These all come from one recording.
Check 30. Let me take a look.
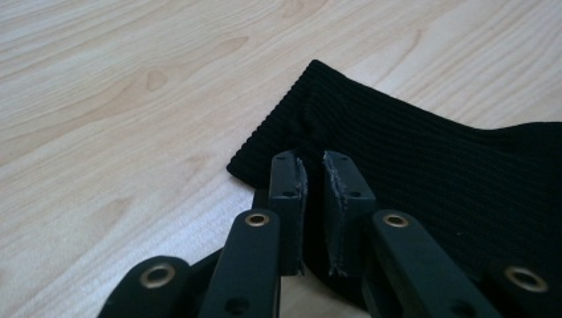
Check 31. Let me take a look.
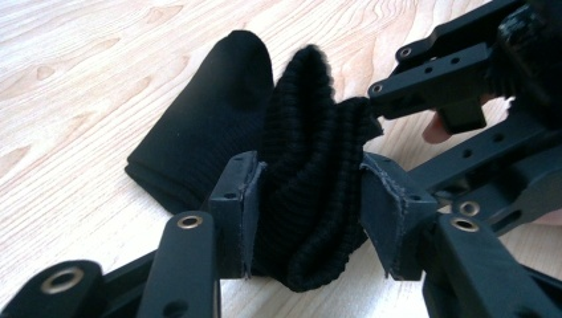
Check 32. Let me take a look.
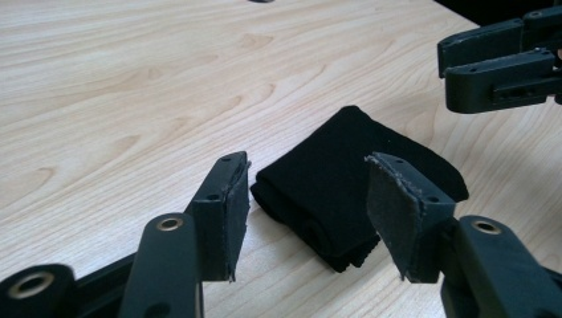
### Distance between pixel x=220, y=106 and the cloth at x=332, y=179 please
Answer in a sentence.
The 3D distance between pixel x=220, y=106 and the cloth at x=332, y=179 comes to 11 centimeters.

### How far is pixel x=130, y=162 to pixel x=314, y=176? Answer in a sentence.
The real-world distance between pixel x=130, y=162 and pixel x=314, y=176 is approximately 12 centimeters.

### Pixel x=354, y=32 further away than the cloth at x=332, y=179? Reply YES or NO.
YES

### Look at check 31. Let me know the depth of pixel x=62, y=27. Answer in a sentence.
Measured from the camera, pixel x=62, y=27 is 23 centimeters away.

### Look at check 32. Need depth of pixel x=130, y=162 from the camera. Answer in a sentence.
The distance between the lens and pixel x=130, y=162 is 18 centimeters.

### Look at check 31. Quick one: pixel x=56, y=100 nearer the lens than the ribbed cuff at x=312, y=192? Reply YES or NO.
NO

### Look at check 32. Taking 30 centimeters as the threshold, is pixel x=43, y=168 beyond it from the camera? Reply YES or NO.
NO

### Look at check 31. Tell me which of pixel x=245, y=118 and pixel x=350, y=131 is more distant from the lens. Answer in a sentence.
Between pixel x=245, y=118 and pixel x=350, y=131, the one lying at greater depth is pixel x=245, y=118.

